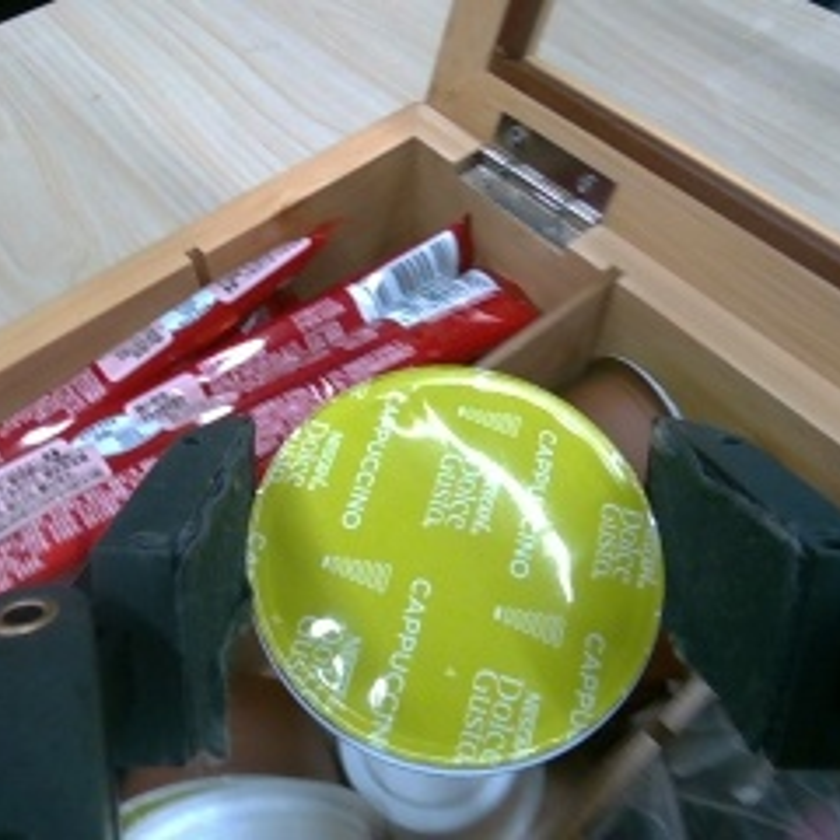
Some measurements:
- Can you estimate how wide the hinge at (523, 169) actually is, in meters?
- ~0.019 m
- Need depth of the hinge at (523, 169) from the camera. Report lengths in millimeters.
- ~193 mm
